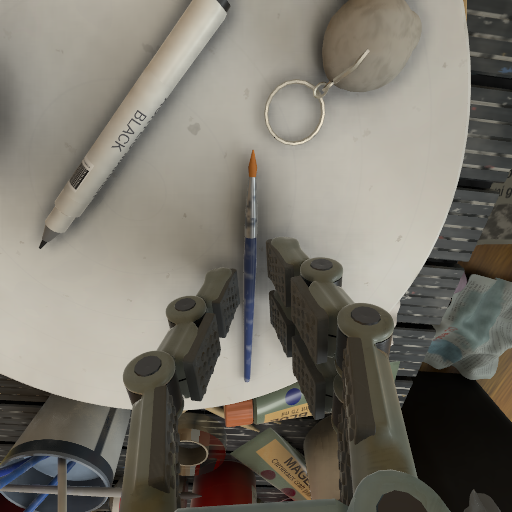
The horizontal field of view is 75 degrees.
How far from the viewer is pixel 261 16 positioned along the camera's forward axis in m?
0.119

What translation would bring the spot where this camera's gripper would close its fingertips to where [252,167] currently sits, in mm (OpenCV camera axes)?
(0, -53, -6)

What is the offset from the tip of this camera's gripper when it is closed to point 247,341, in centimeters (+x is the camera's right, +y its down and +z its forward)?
(-0.4, 3.1, 3.8)

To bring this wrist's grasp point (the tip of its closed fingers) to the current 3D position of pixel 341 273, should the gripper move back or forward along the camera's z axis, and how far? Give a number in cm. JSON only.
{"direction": "back", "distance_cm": 3.2}

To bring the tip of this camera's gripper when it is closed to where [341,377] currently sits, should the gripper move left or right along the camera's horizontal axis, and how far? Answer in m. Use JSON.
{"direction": "right", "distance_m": 0.026}

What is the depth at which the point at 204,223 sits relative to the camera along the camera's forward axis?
0.155m

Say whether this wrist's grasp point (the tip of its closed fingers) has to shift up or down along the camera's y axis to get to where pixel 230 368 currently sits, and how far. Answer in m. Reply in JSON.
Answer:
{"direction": "down", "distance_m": 0.051}

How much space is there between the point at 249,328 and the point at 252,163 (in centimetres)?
8.7

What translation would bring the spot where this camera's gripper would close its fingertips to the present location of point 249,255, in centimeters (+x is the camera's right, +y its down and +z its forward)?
(-0.2, -1.6, 1.2)

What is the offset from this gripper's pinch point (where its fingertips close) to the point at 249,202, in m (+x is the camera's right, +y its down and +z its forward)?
(-0.002, -0.040, 0.001)

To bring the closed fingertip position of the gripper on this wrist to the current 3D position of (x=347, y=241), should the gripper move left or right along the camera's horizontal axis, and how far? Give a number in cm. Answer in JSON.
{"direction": "right", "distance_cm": 4.6}

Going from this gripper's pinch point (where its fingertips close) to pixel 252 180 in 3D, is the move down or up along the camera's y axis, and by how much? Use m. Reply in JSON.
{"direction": "up", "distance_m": 0.048}

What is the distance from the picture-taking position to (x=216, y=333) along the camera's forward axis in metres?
0.119

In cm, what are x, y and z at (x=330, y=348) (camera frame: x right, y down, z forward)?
(2.3, 2.8, 10.1)

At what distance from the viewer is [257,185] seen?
14.8 cm

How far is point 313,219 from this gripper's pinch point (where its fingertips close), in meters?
0.045

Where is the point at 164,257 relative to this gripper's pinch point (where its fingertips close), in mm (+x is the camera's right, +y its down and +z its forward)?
(-44, -15, 18)

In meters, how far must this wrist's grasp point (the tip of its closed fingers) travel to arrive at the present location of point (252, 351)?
0.062
